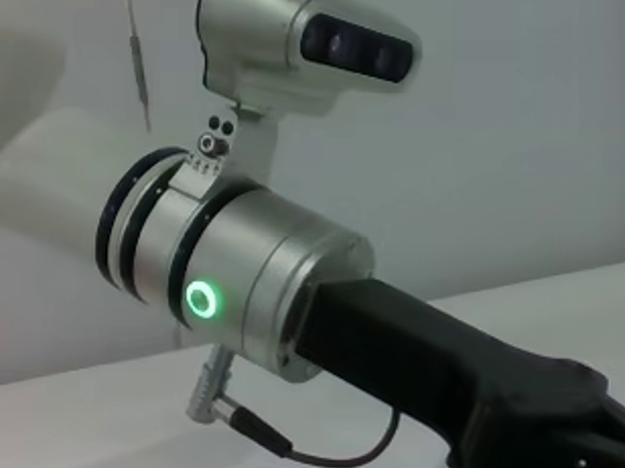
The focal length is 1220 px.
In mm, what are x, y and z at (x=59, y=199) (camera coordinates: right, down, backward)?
(-92, -13, -458)

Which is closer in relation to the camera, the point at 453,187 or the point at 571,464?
the point at 571,464

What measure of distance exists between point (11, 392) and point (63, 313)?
0.197ft

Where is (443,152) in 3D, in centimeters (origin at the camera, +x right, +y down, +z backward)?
(9.2, -5.7, -86.0)

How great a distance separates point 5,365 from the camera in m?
0.801

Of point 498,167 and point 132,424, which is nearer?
point 132,424

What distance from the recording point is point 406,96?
84.1cm

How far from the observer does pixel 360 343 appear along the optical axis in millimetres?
419

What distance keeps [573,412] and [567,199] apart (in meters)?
0.531

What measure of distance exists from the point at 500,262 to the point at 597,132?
12.0 cm

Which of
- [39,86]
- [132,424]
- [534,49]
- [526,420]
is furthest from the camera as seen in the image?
[534,49]

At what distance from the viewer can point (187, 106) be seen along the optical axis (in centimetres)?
79.7

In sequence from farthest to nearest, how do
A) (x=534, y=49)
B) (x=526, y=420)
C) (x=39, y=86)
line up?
(x=534, y=49) > (x=39, y=86) > (x=526, y=420)

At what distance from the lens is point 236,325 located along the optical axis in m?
0.435

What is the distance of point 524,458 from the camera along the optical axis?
1.257 feet

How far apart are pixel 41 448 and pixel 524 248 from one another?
15.28 inches

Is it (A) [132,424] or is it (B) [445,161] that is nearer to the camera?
(A) [132,424]

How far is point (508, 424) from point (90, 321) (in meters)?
0.477

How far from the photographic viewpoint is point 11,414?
73.6cm

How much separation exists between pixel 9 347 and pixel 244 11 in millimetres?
410

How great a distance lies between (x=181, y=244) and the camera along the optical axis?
1.451 feet

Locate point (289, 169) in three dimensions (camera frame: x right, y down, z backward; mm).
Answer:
(-16, -44, -829)

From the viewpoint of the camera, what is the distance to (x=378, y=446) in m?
0.612
